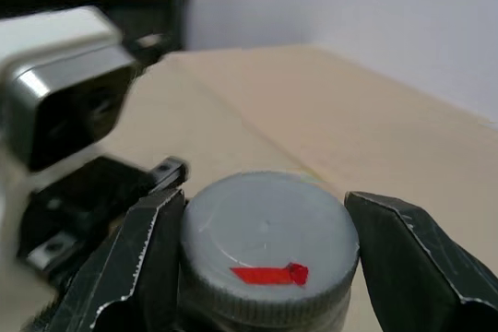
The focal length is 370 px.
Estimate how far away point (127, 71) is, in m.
0.12
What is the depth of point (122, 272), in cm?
6.4
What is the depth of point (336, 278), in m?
0.08
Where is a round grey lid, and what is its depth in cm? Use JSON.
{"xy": [266, 223], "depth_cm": 9.2}
